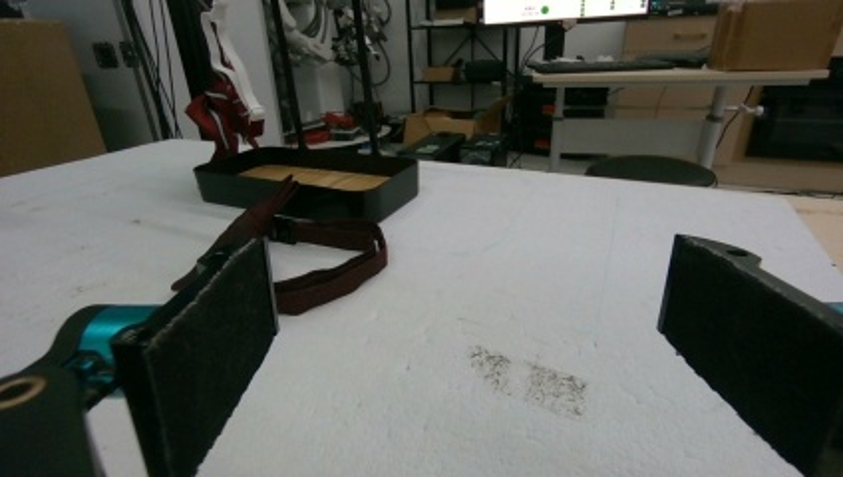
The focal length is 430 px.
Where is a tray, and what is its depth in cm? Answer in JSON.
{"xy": [340, 193], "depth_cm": 32.7}
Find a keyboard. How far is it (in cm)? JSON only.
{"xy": [621, 64], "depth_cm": 140.6}
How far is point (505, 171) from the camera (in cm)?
45.0
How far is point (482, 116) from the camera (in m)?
2.600
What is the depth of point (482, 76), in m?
2.932
